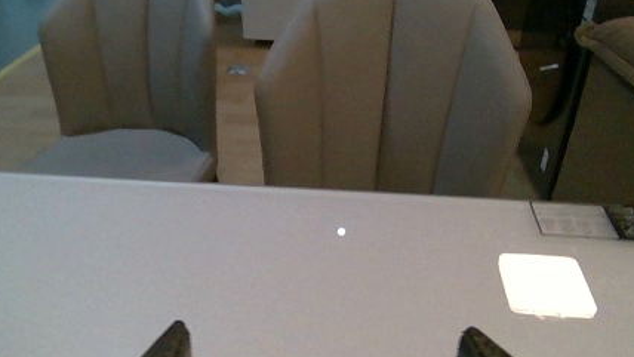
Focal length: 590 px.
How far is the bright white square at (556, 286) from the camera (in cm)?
63.1
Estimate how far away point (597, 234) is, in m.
0.72
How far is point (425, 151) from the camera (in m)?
1.04
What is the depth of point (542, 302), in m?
0.63
